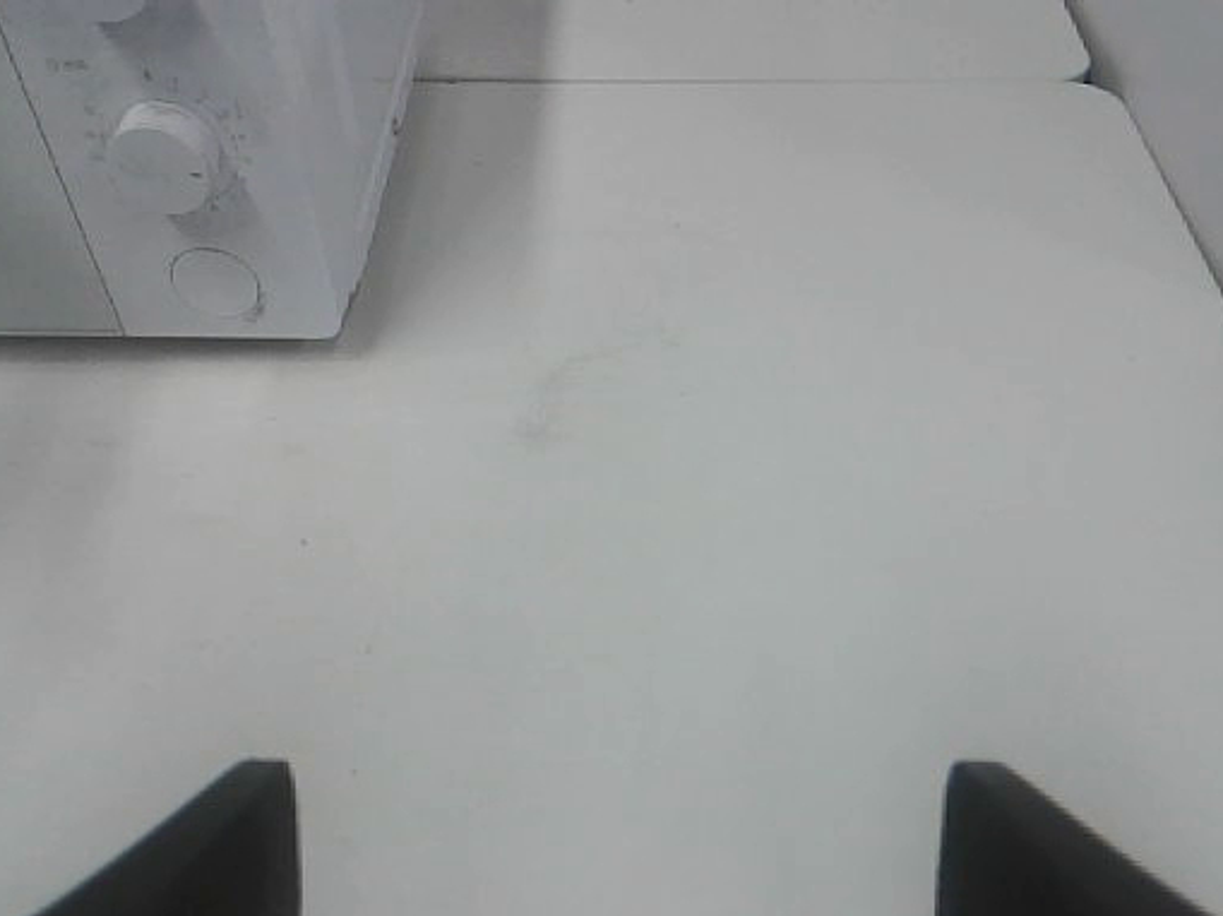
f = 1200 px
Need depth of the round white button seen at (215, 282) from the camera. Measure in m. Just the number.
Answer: 0.494
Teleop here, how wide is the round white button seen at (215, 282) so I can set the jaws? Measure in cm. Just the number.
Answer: 3.4
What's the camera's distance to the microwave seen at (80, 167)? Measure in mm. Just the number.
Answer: 455
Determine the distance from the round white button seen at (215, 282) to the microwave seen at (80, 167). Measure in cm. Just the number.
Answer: 6.4
